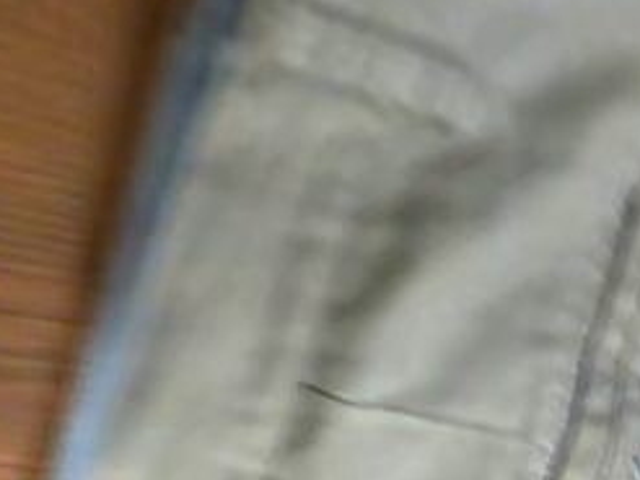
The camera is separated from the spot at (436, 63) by 8 in.
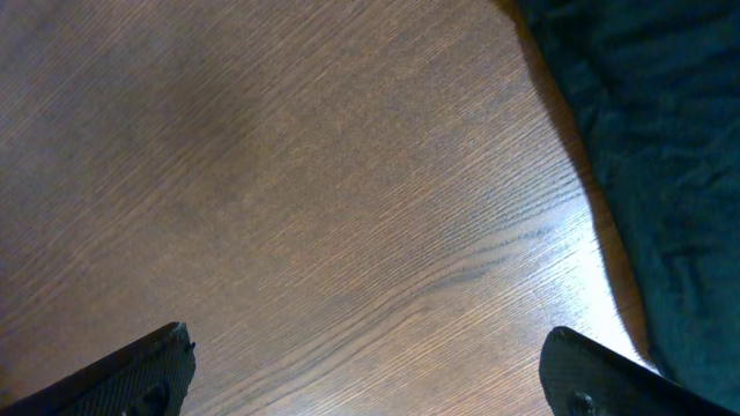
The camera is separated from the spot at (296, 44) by 10 in.
